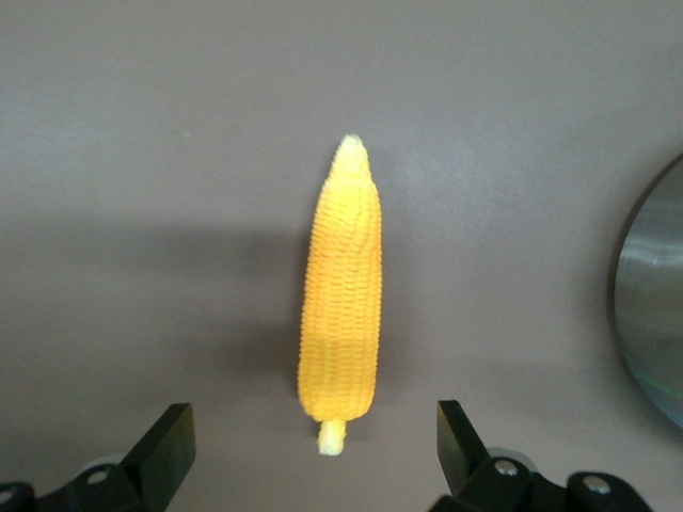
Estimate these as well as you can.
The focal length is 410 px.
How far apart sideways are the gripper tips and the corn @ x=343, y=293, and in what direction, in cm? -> Approximately 1.1 cm right.
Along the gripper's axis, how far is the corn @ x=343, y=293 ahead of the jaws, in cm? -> 7.4 cm or so.
